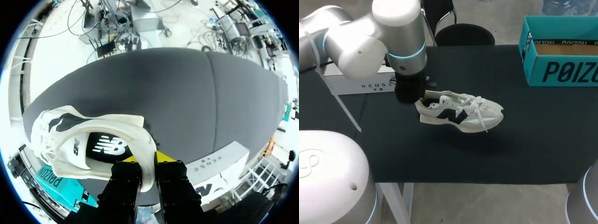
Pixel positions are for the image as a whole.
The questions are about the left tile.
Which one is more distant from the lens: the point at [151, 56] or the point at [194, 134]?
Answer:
The point at [194, 134]
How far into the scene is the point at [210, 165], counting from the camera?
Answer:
11 inches
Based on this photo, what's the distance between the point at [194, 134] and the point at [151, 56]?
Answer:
10 inches
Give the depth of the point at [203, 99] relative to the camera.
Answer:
11 inches
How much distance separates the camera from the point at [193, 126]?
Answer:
11 inches
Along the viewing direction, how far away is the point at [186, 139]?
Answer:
12 inches
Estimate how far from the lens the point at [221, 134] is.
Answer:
12 inches
